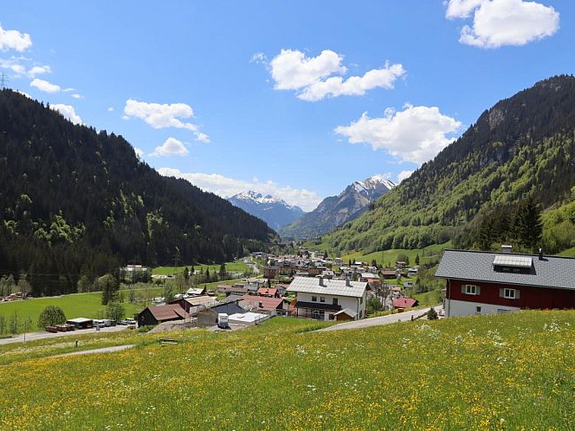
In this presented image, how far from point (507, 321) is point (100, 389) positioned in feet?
97.2

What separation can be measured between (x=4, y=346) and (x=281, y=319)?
134 feet

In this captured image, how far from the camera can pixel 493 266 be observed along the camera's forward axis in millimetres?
51969

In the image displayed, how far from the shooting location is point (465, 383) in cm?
1445

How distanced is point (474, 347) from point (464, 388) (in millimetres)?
8339

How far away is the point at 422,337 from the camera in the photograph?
87.1 ft

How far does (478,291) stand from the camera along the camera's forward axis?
51.7 metres

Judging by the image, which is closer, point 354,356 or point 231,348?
point 354,356

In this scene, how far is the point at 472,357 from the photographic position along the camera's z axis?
18.7 meters

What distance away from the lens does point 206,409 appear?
1446 centimetres

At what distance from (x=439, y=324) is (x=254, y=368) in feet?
64.7

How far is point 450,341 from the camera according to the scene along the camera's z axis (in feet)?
78.2

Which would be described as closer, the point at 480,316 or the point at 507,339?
the point at 507,339

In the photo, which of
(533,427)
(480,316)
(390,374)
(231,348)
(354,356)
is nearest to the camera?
(533,427)

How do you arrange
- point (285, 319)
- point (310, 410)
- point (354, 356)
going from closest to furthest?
point (310, 410) < point (354, 356) < point (285, 319)

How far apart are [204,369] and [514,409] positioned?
52.5ft

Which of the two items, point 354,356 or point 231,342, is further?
point 231,342

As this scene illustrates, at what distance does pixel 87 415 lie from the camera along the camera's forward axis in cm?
1554

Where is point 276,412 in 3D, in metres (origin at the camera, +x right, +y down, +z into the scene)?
(-0.37, 6.82, 13.46)

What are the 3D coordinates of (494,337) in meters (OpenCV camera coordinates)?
(12.68, 7.53, 23.70)

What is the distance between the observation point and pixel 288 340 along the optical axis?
3209 centimetres

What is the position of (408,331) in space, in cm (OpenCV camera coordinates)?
(978, 937, 3136)

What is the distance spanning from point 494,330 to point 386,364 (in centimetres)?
1293
